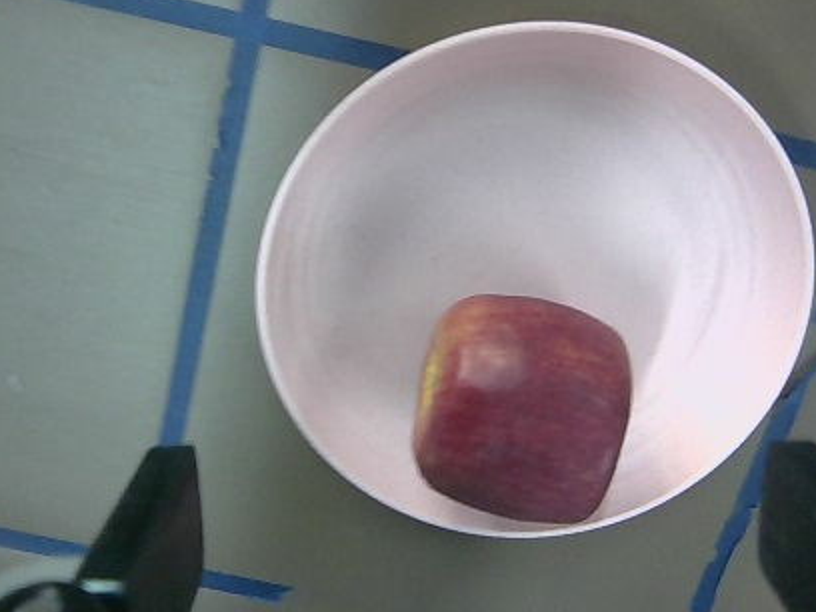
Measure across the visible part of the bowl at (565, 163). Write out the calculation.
True size ~ 19.4 cm
Edges: (257, 280), (813, 280)
Size in pixels = 813 - 257 = 556 px
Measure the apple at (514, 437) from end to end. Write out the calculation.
True size ~ 7.2 cm
Edges: (496, 512), (549, 300)
Size in pixels = sqrt((549 - 496)**2 + (512 - 300)**2) = 219 px
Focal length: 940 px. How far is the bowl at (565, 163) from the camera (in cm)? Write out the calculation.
Distance = focal length * true size / size in pixels = 940 * 19.4 / 556 = 32.8 cm
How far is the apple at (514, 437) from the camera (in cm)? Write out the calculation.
Distance = focal length * true size / size in pixels = 940 * 7.2 / 219 = 30.9 cm
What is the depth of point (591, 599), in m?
0.405
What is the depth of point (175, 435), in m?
0.384
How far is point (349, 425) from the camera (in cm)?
35.8
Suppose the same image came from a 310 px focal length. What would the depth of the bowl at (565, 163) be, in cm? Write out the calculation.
Distance = focal length * true size / size in pixels = 310 * 19.4 / 556 = 10.8 cm
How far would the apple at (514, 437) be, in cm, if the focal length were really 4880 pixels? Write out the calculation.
Distance = focal length * true size / size in pixels = 4880 * 7.2 / 219 = 160.4 cm
